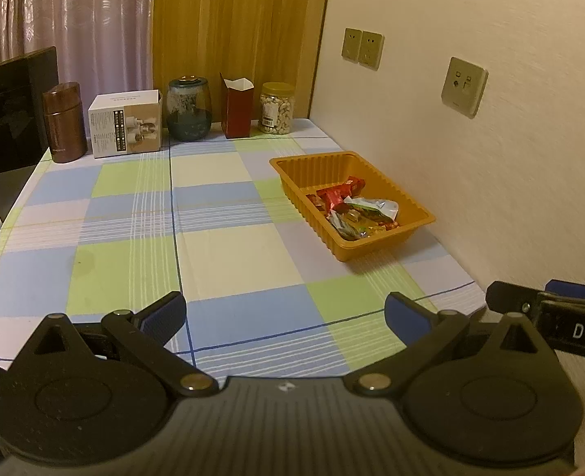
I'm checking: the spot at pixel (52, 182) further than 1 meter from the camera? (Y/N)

N

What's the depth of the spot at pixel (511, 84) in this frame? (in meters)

0.337 meters

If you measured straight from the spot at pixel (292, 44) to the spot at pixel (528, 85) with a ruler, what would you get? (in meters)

0.701 meters

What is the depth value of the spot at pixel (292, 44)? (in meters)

0.796 meters

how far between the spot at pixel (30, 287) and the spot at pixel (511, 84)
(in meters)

0.815 meters

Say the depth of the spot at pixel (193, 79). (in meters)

0.683 meters

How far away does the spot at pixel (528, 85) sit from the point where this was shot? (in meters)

0.310 meters

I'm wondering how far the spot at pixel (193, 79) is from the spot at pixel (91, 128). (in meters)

0.291 meters

